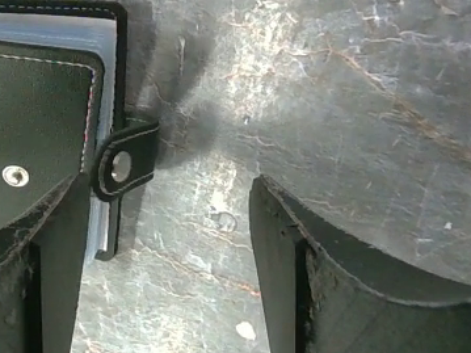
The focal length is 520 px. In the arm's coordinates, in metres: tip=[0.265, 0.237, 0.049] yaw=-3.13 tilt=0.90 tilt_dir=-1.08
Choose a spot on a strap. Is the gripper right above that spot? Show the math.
Strap: pixel (121, 163)
Spot straight below the gripper: (221, 164)
Error right in the image ≈ -0.021 m
Error up in the image ≈ 0.003 m
Image right, in the arm's axes = (cos(yaw), sin(yaw)) = (cos(-3.13), sin(-3.13)) = (-1.000, -0.012)
Image up, in the arm's axes = (-sin(yaw), cos(yaw)) = (0.012, -1.000)
Move = error right × image right + error up × image up = -0.021 × (-1.000, -0.012) + 0.003 × (0.012, -1.000) = (0.021, -0.003) m
Target = tip + move = (0.265, 0.237) + (0.021, -0.003) = (0.286, 0.234) m
Distance to move = √(0.021² + (-0.003)²) = 0.021 m
Lined up (within 0.02 m)? 0.021 ≥ 0.02, so no
